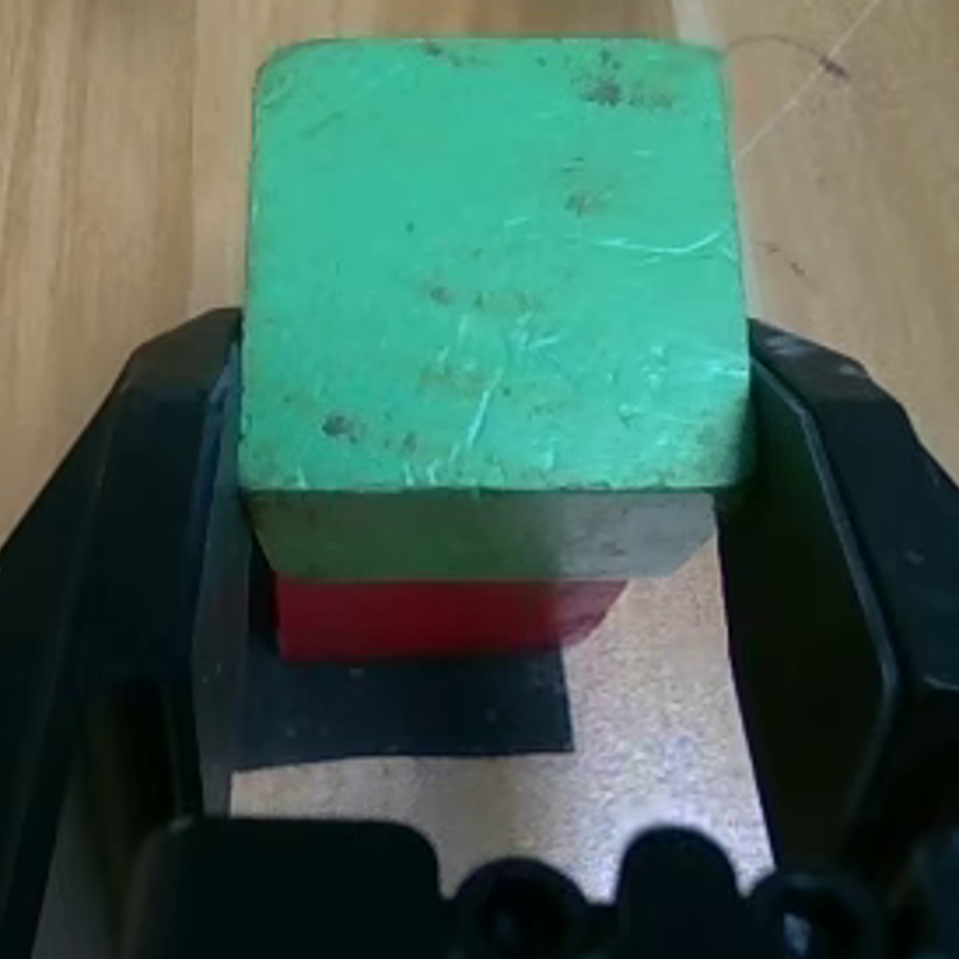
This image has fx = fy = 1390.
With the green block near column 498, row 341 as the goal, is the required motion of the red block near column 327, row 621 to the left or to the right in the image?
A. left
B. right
B
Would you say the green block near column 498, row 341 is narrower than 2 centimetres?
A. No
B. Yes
A
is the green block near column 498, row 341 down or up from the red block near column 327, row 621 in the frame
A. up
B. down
A
